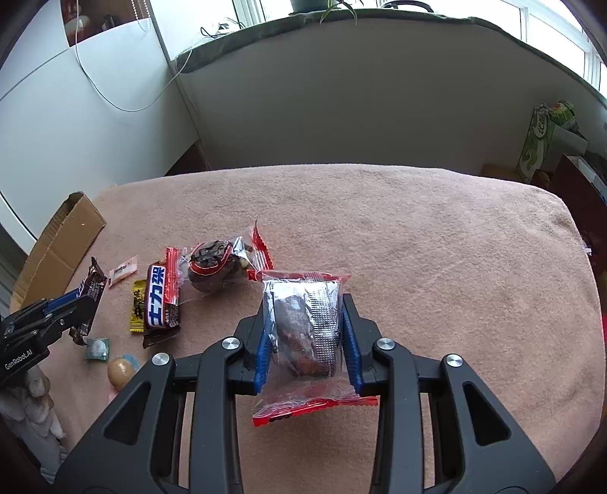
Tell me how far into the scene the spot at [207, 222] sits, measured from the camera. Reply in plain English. From the lens, the spot at [207, 222] is about 21.3 cm away.
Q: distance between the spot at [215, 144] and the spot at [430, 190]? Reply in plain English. Going straight from the spot at [215, 144] to the spot at [430, 190] covers 76.4 cm.
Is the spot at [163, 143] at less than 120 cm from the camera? yes
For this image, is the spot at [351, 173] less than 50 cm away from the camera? yes
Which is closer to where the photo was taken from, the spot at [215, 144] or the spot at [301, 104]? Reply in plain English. For the spot at [215, 144] versus the spot at [301, 104], closer to the camera is the spot at [301, 104].
